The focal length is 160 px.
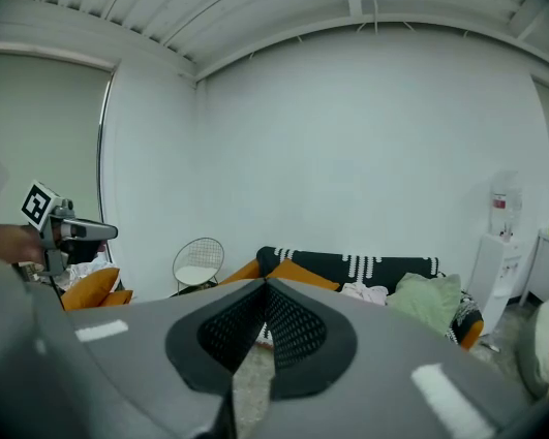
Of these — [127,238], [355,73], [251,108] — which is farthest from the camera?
[251,108]

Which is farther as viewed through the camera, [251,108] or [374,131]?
[251,108]

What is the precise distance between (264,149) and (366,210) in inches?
44.45

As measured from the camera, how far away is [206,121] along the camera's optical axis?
170.3 centimetres

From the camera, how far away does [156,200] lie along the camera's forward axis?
1392 millimetres

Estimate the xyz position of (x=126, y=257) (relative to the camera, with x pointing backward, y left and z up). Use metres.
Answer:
(-1.136, 1.392, -0.401)

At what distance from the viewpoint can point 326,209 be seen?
4.498 feet

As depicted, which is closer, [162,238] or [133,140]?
[133,140]

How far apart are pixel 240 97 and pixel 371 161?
1.56 m

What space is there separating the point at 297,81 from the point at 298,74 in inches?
2.99

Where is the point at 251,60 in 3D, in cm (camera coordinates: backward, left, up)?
(-130.2, 25.8, 188.1)

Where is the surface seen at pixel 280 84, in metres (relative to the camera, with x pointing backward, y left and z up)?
(-1.264, -0.075, 1.382)

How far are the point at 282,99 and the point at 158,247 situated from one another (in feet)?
6.62

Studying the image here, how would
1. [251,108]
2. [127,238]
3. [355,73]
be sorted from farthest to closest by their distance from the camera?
[251,108]
[127,238]
[355,73]

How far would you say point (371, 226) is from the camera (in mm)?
1237

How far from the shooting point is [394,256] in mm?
1196

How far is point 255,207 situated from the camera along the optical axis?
5.408 ft

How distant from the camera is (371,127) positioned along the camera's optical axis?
1067mm

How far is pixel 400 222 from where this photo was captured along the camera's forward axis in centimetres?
113.0

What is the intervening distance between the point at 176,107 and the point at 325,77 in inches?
66.70

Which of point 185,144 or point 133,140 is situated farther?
point 185,144

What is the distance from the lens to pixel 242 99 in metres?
1.46

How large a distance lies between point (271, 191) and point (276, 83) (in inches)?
45.86
